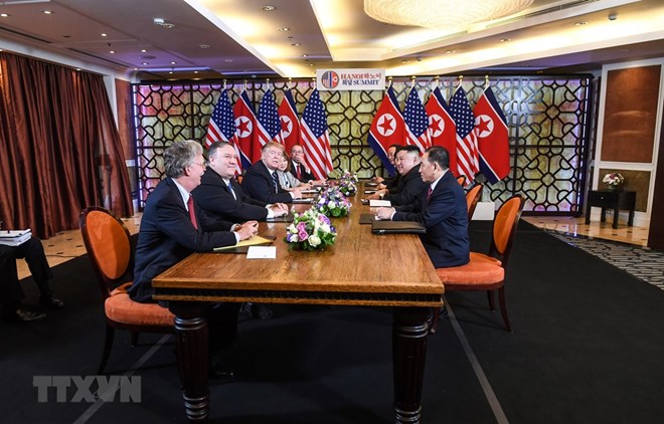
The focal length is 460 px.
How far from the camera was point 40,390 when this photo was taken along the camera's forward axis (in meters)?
2.38

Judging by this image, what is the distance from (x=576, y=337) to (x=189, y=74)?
25.7 ft

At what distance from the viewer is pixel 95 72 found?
720cm

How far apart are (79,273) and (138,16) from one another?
2.52 metres

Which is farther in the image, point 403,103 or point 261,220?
point 403,103

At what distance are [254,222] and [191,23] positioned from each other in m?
2.92

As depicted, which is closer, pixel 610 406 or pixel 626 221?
pixel 610 406

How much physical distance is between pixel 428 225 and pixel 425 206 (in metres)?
0.45

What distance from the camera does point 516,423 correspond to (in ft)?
6.78

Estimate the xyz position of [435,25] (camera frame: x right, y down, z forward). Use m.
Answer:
(0.97, -1.76, 4.38)

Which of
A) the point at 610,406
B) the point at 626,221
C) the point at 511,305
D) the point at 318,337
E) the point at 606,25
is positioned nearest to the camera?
the point at 610,406

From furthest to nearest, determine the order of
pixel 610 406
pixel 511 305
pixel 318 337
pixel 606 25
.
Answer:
pixel 606 25 > pixel 511 305 > pixel 318 337 > pixel 610 406

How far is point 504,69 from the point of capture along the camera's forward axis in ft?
26.6

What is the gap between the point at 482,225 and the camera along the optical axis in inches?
279

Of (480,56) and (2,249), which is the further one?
(480,56)

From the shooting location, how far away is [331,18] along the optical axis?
245 inches

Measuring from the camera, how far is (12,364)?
8.73 feet

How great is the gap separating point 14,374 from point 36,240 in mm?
1321

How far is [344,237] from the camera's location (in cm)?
259

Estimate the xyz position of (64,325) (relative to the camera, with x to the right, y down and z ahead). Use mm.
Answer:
(-1858, 787, 3225)

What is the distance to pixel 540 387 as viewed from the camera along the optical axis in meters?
2.38

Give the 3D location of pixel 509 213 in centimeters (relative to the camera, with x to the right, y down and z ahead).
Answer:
(119, 1, 312)

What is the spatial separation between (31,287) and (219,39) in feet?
10.8
